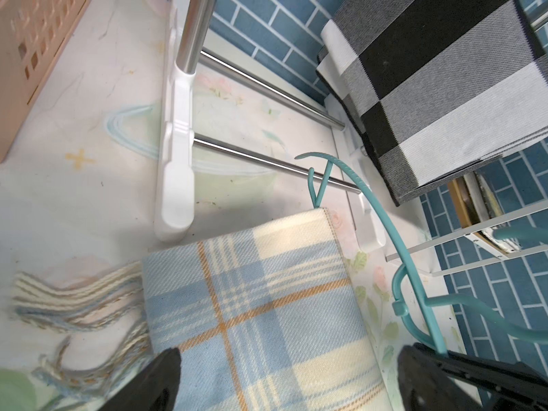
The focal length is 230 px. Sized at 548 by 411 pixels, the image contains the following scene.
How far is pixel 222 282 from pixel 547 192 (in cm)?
78.1

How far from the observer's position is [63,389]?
0.177 m

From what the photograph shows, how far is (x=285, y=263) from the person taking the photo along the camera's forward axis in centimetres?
21.7

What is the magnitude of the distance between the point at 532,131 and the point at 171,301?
0.456 metres

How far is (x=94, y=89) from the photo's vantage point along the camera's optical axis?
0.958 ft

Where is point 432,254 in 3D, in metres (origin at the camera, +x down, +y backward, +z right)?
(0.137, -0.635, 0.463)

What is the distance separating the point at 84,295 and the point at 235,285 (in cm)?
13.1

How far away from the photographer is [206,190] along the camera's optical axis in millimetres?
317

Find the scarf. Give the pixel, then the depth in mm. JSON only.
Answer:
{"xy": [251, 295], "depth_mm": 205}

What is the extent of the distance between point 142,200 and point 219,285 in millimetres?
137

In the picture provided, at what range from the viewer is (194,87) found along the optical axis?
38.0 cm

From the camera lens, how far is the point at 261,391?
18.2 centimetres

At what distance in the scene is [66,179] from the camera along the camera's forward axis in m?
0.239

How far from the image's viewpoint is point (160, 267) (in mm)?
201

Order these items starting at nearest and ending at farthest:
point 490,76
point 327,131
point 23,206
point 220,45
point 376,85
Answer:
point 23,206, point 490,76, point 376,85, point 220,45, point 327,131

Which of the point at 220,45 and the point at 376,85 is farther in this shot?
the point at 220,45

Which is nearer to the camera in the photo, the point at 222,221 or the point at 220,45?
the point at 222,221

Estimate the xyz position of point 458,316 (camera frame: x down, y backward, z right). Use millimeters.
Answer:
(298, -605, 528)
